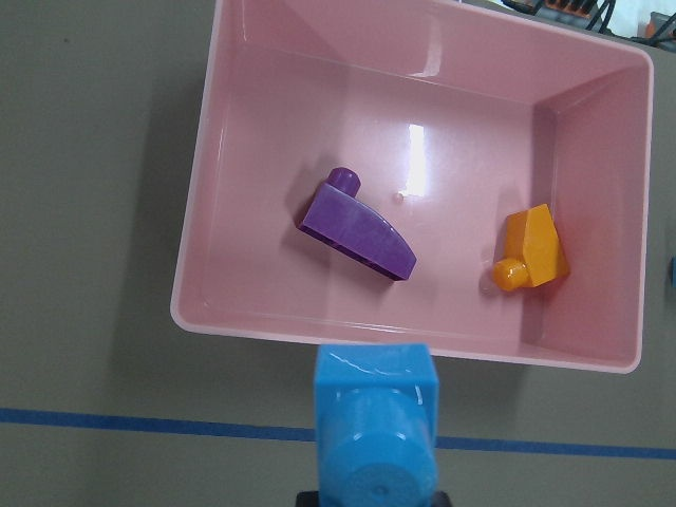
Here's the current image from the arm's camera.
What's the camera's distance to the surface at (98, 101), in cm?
38.0 cm

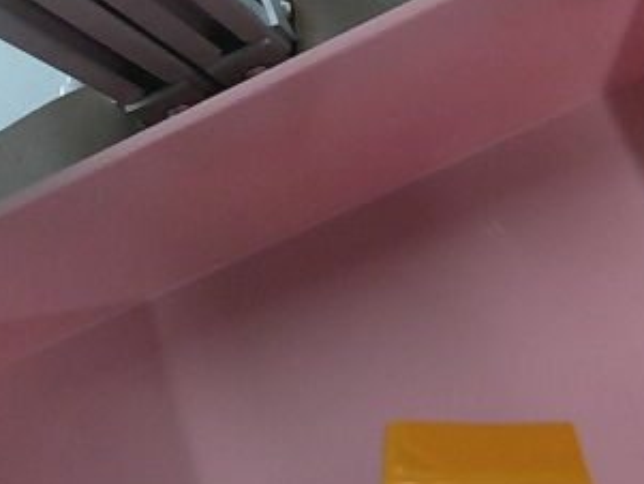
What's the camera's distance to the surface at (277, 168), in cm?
29.9 cm

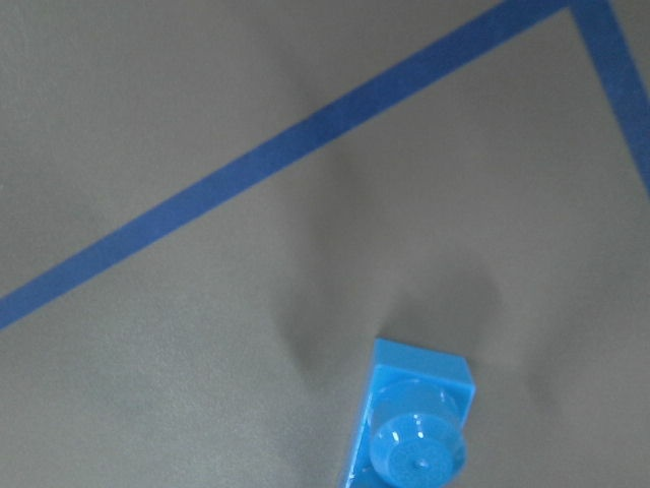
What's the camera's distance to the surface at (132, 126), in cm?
16.0 cm

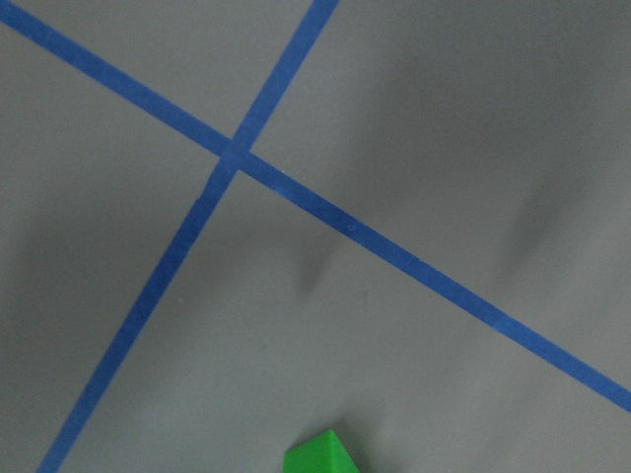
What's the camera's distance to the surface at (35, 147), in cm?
22.3 cm

